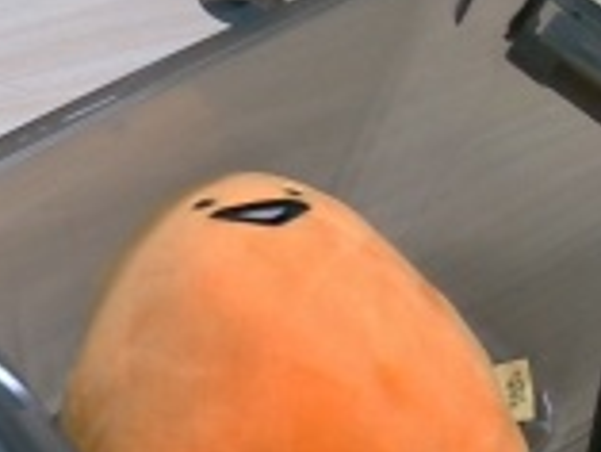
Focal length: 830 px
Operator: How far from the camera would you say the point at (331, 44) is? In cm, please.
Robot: 28.3 centimetres
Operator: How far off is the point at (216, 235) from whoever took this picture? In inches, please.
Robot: 8.8 inches
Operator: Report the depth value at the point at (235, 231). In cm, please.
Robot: 22.3 centimetres
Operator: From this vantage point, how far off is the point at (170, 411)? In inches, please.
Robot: 7.7 inches
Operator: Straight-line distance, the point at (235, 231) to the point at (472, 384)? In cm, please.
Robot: 7.1 centimetres
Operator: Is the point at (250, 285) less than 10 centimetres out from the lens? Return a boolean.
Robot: false
